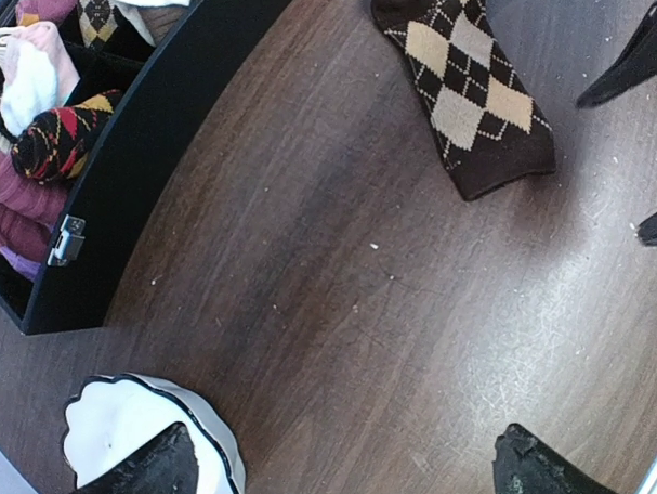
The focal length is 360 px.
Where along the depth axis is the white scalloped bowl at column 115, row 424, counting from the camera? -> 214 millimetres
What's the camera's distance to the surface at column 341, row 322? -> 217 millimetres
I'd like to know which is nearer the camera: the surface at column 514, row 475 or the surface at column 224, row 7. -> the surface at column 514, row 475
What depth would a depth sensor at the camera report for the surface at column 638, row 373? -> 187 millimetres
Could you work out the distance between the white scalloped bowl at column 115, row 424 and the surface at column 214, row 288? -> 131 millimetres
